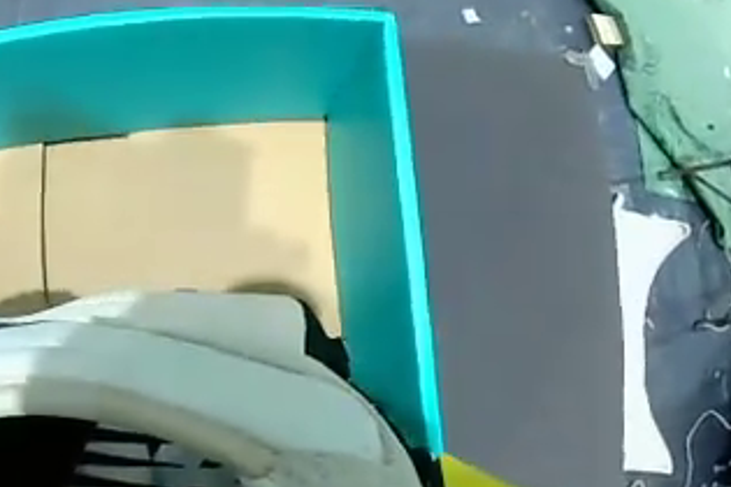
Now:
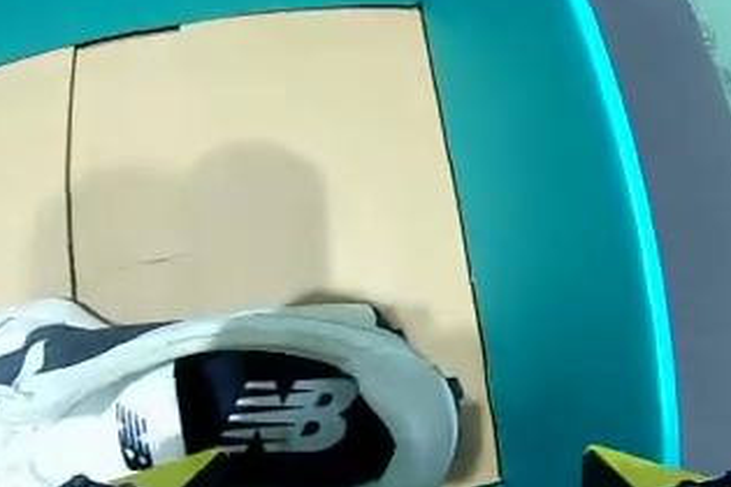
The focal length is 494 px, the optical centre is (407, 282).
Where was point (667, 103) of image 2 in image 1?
[544, 190]
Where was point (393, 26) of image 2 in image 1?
[301, 134]
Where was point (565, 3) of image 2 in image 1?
[399, 200]
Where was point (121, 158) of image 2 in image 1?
[84, 247]
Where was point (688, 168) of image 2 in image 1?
[554, 249]
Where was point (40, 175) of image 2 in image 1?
[20, 254]
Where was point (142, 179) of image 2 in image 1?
[101, 266]
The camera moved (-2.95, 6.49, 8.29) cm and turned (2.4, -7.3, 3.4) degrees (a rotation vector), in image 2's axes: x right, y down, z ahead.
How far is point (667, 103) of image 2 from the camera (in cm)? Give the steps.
In image 1: (544, 190)
Lens distortion: too large to triangulate
Depth by eye ≈ 32.3 cm
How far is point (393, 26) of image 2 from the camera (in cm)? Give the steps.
In image 1: (301, 134)
Lens distortion: too large to triangulate
Depth by eye ≈ 26.3 cm
